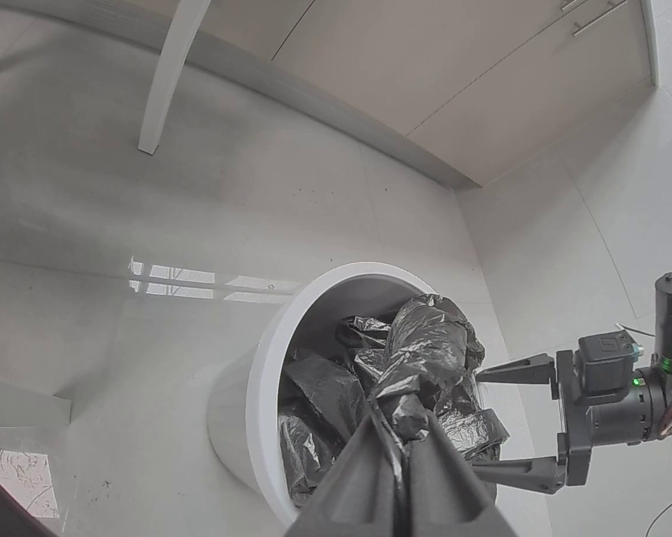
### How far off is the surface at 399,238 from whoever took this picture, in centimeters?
The estimated depth of the surface at 399,238 from the camera is 72.1 centimeters.

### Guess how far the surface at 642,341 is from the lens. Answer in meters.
From the lens, the surface at 642,341 is about 0.509 meters away.

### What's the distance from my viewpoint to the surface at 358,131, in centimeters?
The estimated depth of the surface at 358,131 from the camera is 76.1 centimeters.

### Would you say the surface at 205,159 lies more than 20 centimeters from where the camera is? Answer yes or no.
Yes.

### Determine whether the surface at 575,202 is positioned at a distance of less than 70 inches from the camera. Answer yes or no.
Yes.

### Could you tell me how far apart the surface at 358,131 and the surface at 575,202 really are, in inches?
Taking depth into account, the surface at 358,131 and the surface at 575,202 are 26.2 inches apart.

